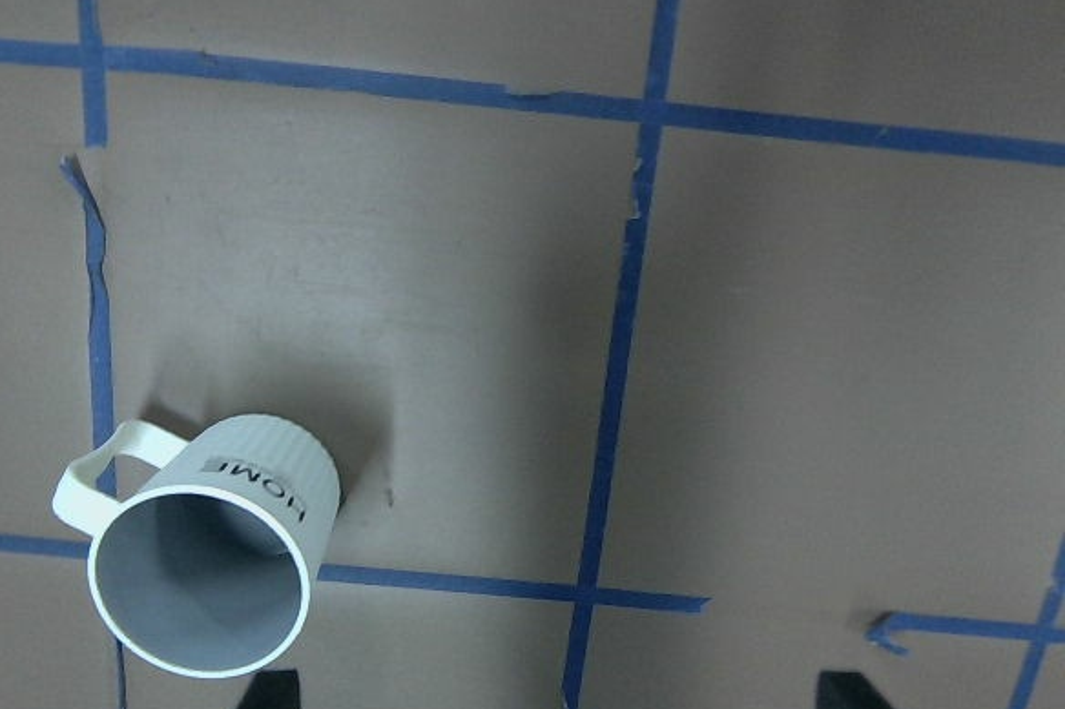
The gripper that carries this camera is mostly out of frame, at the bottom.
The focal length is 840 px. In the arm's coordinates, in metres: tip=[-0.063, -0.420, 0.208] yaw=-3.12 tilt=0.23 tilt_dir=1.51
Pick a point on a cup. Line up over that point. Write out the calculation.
Cup: pixel (186, 591)
Going straight down, the gripper lands at: (524, 355)
Gap right in the image: about -0.137 m
Gap up in the image: about -0.082 m
Image right, in the arm's axes = (cos(yaw), sin(yaw)) = (cos(-3.12), sin(-3.12)) = (-1.000, -0.022)
Image up, in the arm's axes = (-sin(yaw), cos(yaw)) = (0.022, -1.000)
Move = gap right * image right + gap up * image up = -0.137 * (-1.000, -0.022) + (-0.082) * (0.022, -1.000) = (0.135, 0.085) m
Target = tip + move = (-0.063, -0.420) + (0.135, 0.085) = (0.072, -0.335) m
Distance to move = sqrt(0.135^2 + 0.085^2) = 0.160 m
Lined up before moving (within 0.02 m)? 0.160 >= 0.02, so no
